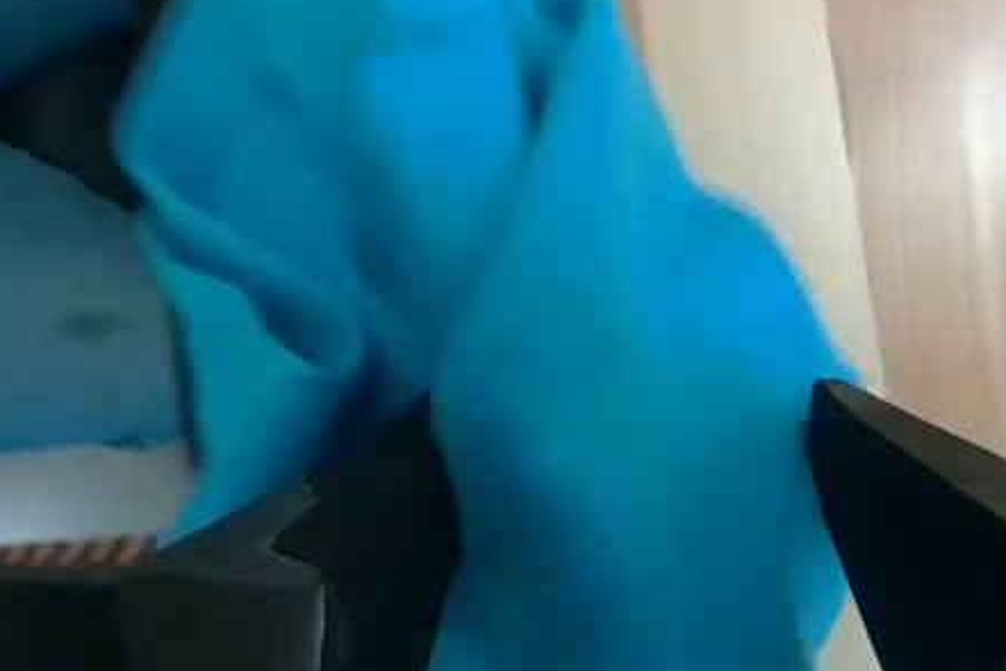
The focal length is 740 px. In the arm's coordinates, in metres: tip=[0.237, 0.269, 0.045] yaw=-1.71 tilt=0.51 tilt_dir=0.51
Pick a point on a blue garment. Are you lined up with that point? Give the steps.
Blue garment: at (604, 330)
Where the gripper would land: (636, 413)
Gap right in the image ≈ 0.000 m
Gap up in the image ≈ 0.012 m
Image right, in the arm's axes = (cos(yaw), sin(yaw)) = (cos(-1.71), sin(-1.71)) = (-0.139, -0.990)
Image up, in the arm's axes = (-sin(yaw), cos(yaw)) = (0.990, -0.139)
Move = gap right × image right + gap up × image up = 0.000 × (-0.139, -0.990) + 0.012 × (0.990, -0.139) = (0.012, -0.002) m
Target = tip + move = (0.237, 0.269) + (0.012, -0.002) = (0.249, 0.267) m
Length of the move = √(0.012² + (-0.002)²) = 0.012 m
Lined up (within 0.02 m)? 0.012 < 0.02, so yes
